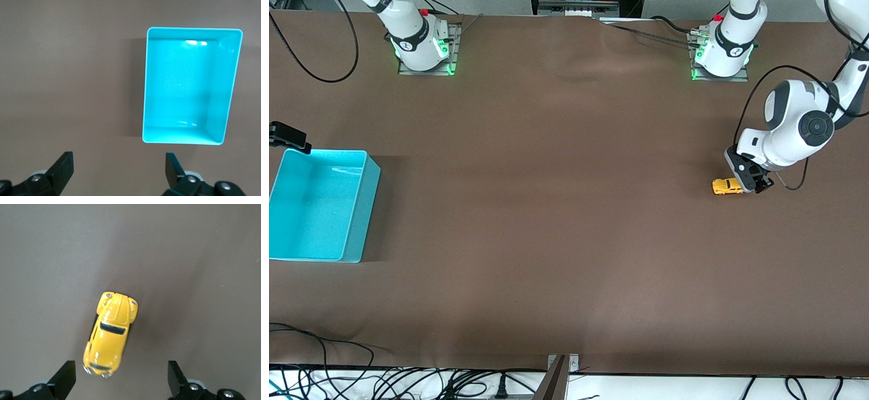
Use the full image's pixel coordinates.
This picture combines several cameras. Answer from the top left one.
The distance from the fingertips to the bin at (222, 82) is 16.6 inches.
